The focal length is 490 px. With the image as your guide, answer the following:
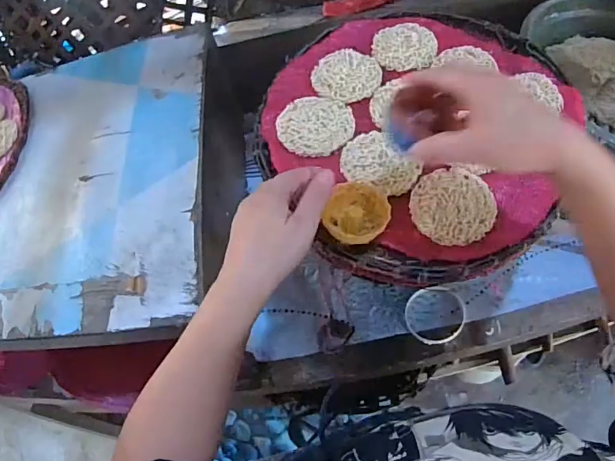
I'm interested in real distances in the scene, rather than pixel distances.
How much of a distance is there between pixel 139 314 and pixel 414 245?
0.302m

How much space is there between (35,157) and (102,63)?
208 millimetres

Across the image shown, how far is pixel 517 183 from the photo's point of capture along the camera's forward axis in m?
0.440

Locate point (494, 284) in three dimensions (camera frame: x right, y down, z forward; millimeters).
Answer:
(281, 87, 695)

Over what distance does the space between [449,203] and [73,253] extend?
1.479 ft

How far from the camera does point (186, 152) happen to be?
0.615m

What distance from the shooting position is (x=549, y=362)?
125.6 centimetres

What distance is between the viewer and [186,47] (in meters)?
0.725

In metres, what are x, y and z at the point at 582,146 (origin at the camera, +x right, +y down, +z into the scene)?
(0.181, -0.051, 0.279)

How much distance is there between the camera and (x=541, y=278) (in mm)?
689

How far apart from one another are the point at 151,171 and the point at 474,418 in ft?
1.571

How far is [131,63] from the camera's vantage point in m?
0.734

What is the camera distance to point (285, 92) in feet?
1.769

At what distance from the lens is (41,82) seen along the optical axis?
29.77 inches

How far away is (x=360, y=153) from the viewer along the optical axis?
18.87 inches

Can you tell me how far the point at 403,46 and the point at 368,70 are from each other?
0.056m

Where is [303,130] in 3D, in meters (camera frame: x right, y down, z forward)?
(-0.005, -0.105, 0.506)
